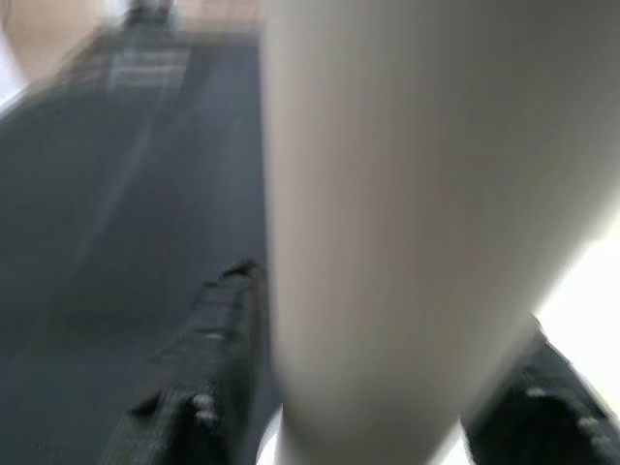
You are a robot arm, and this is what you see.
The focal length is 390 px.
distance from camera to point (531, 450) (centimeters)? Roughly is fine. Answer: Approximately 6 cm.
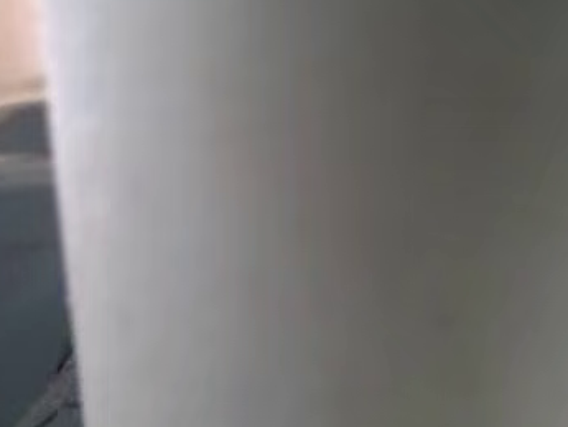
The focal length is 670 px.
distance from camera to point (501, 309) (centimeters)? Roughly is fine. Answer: Approximately 5 cm.
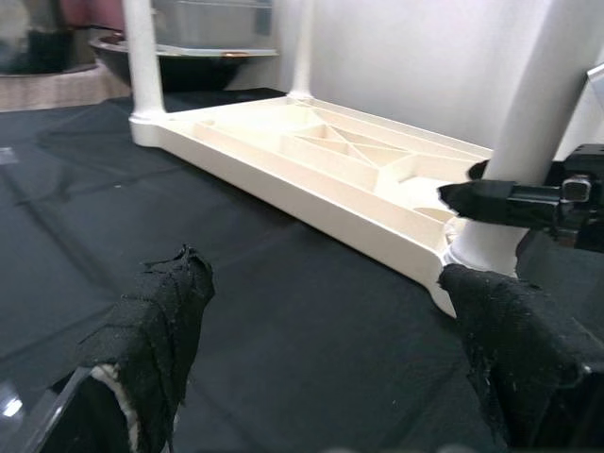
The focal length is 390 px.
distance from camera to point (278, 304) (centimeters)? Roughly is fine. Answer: Approximately 26 cm.
